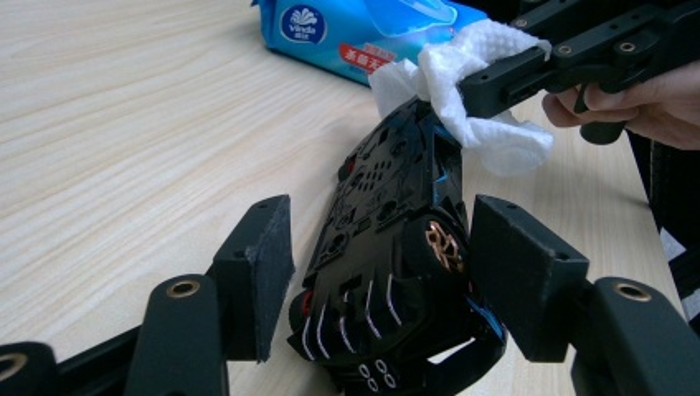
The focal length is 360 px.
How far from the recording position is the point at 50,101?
189mm

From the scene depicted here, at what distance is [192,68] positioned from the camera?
9.78 inches

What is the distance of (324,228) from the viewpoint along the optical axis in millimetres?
170

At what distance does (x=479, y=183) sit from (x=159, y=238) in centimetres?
20.4

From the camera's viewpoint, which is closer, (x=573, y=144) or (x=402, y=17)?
(x=402, y=17)

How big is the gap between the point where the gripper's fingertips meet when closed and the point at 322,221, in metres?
0.079

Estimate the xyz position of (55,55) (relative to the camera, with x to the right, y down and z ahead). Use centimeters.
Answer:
(-17.9, -8.7, 21.6)

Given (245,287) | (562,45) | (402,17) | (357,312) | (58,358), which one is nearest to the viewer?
(245,287)

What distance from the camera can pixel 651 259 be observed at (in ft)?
0.828

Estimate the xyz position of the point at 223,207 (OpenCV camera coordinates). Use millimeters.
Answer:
(-62, 4, 175)

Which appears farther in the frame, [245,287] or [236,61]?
[236,61]

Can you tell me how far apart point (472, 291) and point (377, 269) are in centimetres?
2.5

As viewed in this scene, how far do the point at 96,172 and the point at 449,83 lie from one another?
0.164m

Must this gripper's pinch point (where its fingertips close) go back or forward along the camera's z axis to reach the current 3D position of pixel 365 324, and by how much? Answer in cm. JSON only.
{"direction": "back", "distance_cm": 2.5}

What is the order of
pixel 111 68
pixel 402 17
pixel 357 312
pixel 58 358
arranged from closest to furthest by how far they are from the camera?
pixel 357 312 → pixel 58 358 → pixel 111 68 → pixel 402 17

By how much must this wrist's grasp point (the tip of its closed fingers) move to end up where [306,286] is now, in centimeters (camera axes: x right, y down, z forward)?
(-2.6, 2.5, 1.8)

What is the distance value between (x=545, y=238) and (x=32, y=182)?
7.72 inches

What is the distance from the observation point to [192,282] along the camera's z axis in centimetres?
6.6

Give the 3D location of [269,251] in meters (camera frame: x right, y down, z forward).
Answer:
(-0.018, 0.012, 0.080)

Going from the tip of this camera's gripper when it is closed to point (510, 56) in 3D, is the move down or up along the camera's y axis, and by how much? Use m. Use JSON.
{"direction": "up", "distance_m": 0.068}

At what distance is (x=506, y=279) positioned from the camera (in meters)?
0.080

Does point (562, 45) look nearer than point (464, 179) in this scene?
Yes

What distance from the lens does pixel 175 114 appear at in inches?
8.30

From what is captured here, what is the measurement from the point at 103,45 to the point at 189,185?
14.0 cm

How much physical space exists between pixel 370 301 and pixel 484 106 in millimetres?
108

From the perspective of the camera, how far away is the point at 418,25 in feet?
0.896

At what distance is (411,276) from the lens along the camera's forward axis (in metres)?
0.088
